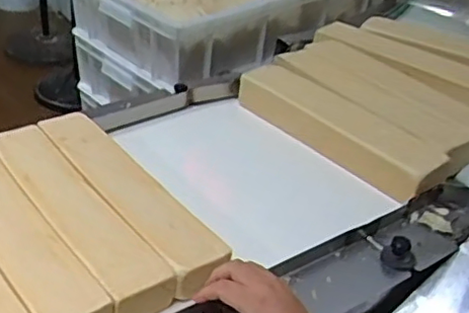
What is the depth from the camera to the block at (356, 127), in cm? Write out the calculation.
Edge pixels: (241, 75), (441, 181)
Actual size across the line of sight ≈ 34.9 cm
Apparent size = sqrt((441 - 241)^2 + (181 - 75)^2) = 226 px
Focal length ≈ 610 px
Depth = focal length * actual size / apparent size = 610 * 34.9 / 226 = 94.2 cm
